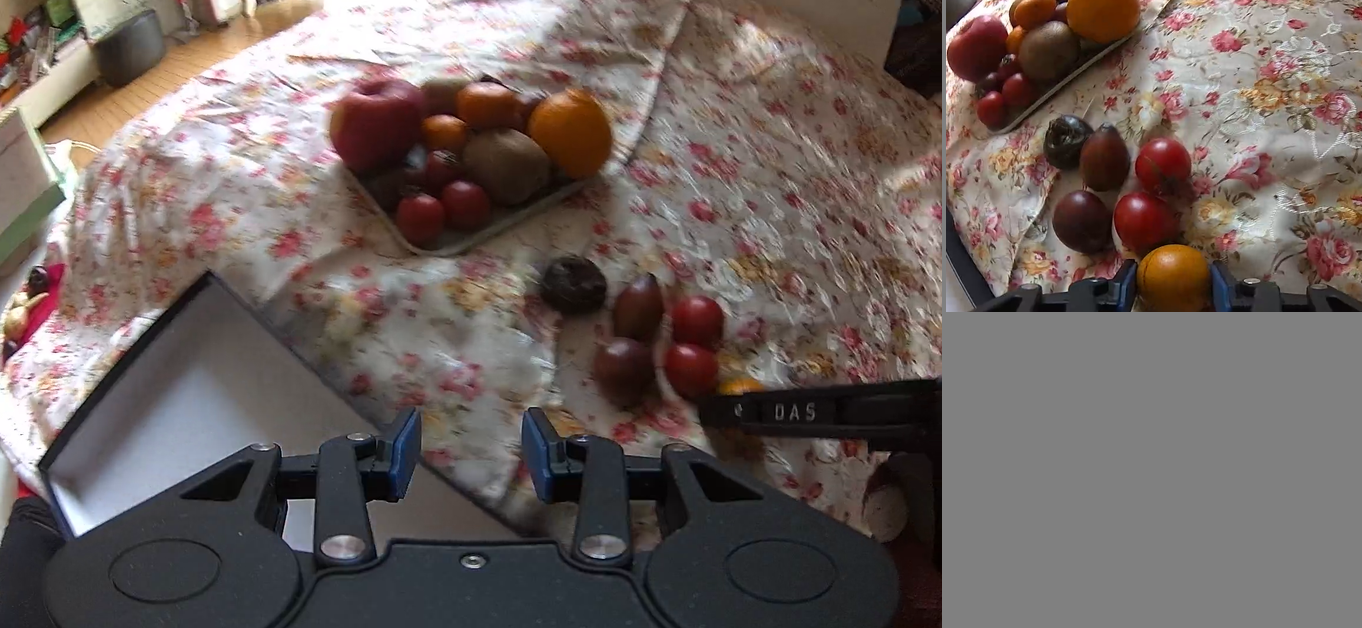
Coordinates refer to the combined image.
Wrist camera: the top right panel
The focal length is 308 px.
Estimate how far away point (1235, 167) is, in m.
0.17
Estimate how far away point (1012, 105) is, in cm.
24.3
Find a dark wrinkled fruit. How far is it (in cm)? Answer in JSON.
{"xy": [1066, 140], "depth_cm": 20.1}
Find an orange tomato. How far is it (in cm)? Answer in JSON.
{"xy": [1173, 279], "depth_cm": 12.3}
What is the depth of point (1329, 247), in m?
0.15
